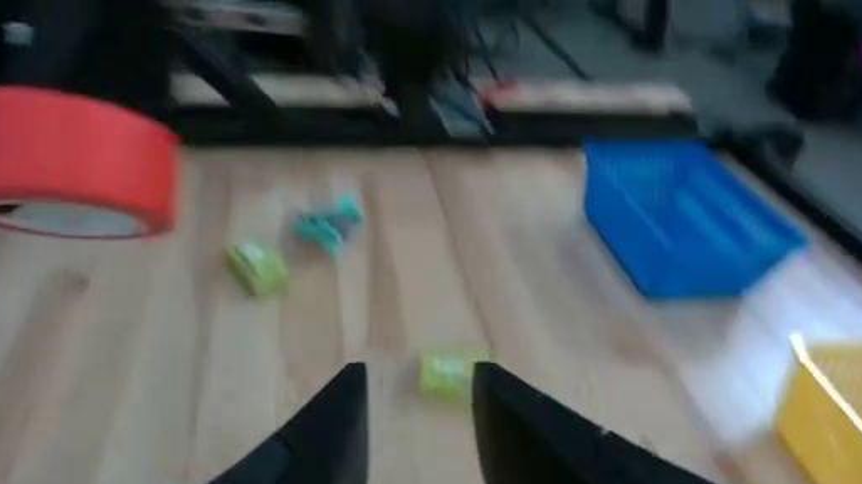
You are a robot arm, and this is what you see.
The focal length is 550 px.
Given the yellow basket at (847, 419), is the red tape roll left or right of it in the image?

left

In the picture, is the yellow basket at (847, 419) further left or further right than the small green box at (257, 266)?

right

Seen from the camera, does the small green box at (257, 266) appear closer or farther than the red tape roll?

farther

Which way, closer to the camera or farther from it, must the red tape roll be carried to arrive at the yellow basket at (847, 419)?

farther

